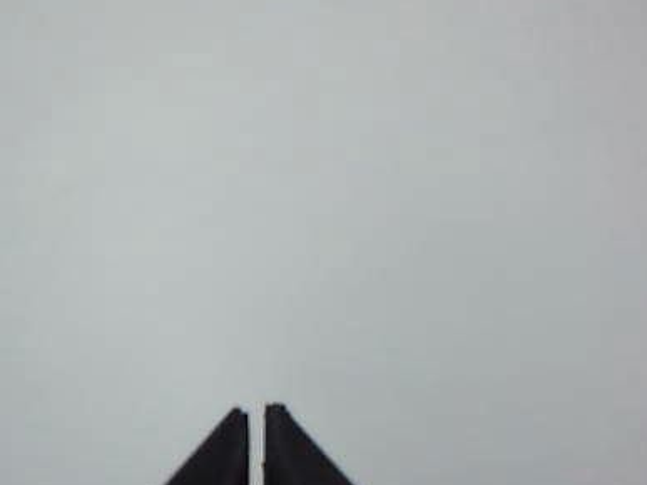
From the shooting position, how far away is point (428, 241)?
0.761 m

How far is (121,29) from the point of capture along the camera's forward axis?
0.788m

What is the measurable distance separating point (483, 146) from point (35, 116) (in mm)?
477

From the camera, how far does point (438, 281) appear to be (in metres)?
0.763

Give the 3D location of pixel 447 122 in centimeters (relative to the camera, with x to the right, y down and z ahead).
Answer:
(11.9, -11.6, 74.8)

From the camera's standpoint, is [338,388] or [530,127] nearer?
[530,127]

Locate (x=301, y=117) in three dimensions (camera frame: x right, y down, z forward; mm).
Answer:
(-22, -127, 769)

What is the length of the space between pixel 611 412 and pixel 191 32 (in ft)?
1.840

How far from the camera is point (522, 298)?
2.459 feet

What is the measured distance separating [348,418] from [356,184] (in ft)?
0.810

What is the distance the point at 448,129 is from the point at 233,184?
0.736ft

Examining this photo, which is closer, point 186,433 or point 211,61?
point 211,61

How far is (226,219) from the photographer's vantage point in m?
0.793

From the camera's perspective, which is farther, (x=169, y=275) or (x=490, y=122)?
(x=169, y=275)

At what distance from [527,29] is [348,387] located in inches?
15.41

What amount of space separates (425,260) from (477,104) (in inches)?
6.21

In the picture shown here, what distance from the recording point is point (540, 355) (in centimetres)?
75.4

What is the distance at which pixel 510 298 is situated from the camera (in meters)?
0.752

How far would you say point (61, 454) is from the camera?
2.822 ft

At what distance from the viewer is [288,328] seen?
79.6 centimetres

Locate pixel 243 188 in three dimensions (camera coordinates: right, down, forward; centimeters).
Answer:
(-8.4, -5.7, 78.6)
